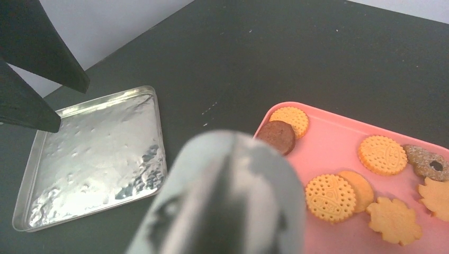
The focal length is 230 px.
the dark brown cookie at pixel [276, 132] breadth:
41 millimeters
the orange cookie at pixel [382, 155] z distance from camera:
247 millimeters
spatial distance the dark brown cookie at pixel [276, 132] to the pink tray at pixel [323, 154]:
61 millimeters
